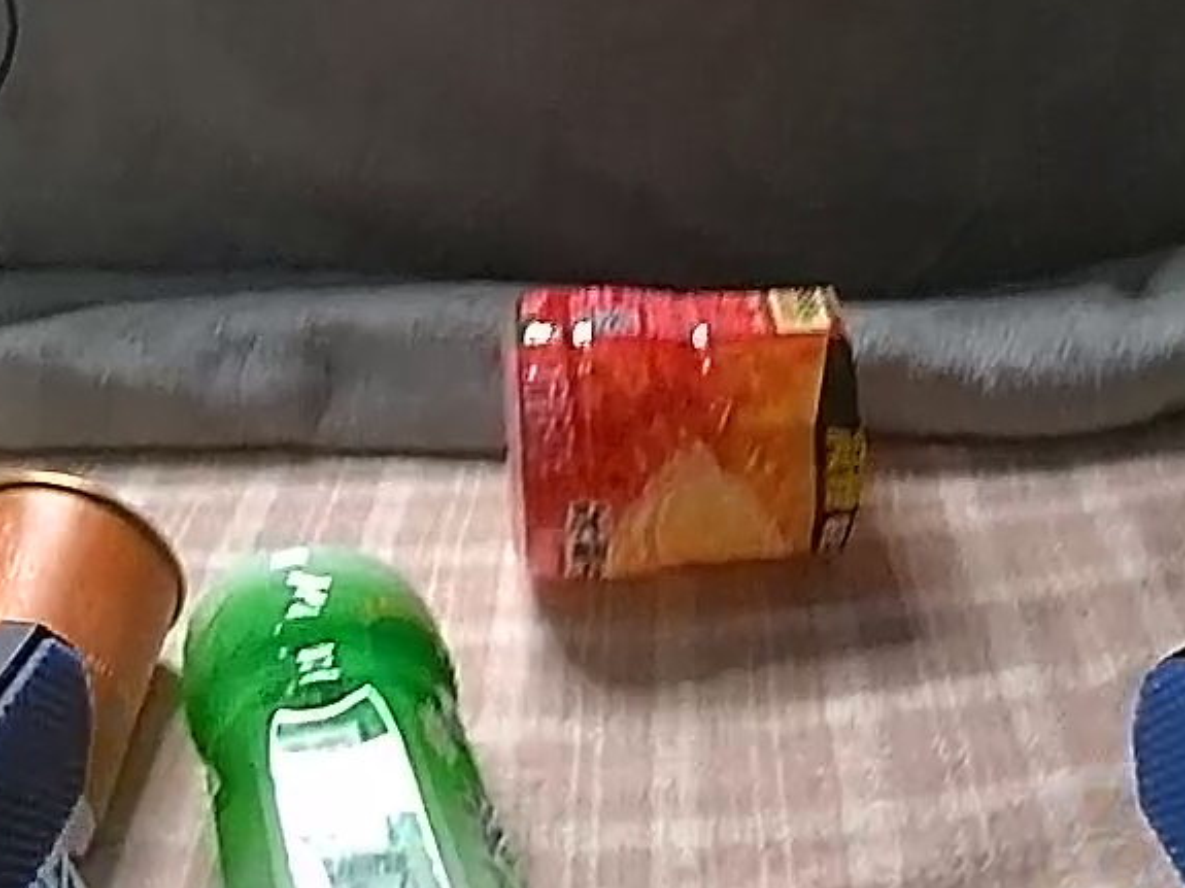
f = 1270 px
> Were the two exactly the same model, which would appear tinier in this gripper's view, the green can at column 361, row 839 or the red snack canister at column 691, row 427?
The red snack canister
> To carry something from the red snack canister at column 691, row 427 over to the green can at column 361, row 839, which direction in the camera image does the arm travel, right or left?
Left
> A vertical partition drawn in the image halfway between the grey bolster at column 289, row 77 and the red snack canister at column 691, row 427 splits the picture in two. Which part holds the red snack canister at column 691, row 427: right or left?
Right
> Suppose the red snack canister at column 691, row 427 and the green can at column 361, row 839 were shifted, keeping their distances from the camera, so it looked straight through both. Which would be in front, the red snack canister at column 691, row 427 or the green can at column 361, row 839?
The green can
